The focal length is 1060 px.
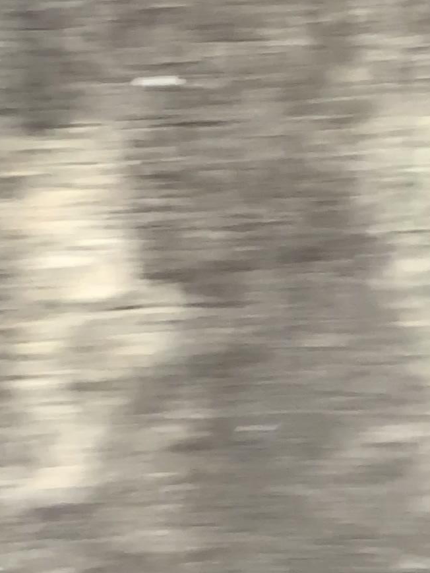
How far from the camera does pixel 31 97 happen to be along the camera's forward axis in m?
2.11

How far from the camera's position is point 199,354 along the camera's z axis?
223 centimetres

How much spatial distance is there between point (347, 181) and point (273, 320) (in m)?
0.36

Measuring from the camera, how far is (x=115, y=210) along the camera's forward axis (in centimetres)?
217

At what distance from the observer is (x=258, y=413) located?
228 cm

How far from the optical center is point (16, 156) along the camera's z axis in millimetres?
2097

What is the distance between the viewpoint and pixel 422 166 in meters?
2.46

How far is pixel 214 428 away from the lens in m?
2.24

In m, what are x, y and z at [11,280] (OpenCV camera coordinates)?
(-0.40, -0.01, 2.09)

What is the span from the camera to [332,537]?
2.34 m

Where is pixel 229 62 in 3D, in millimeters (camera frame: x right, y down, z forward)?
(30, -477, 2278)

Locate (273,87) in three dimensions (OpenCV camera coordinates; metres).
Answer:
(0.13, -0.43, 2.32)

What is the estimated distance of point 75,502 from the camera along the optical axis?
2.12m
